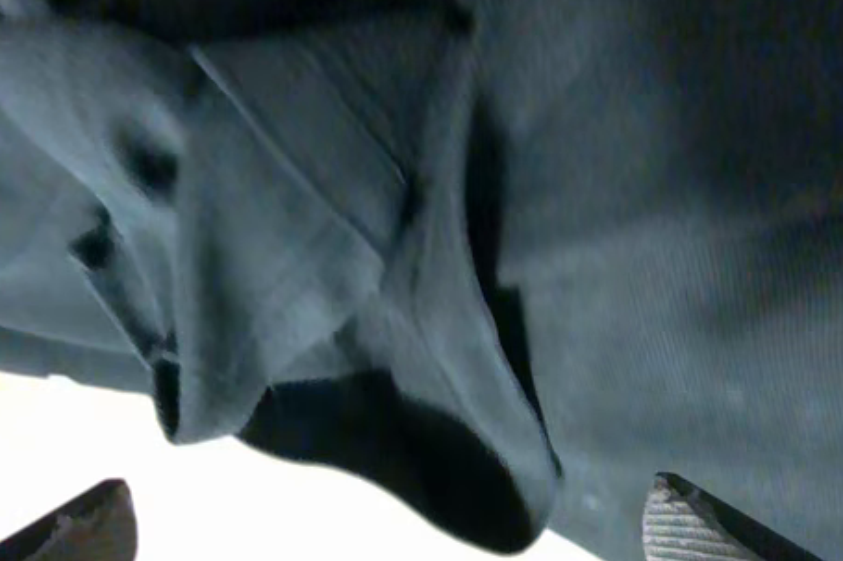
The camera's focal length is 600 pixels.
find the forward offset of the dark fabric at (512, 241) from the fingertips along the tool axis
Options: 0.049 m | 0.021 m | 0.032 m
0.049 m
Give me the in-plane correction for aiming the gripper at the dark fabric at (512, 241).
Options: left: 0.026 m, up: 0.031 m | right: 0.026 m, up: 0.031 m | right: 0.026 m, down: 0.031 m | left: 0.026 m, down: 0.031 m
right: 0.026 m, up: 0.031 m
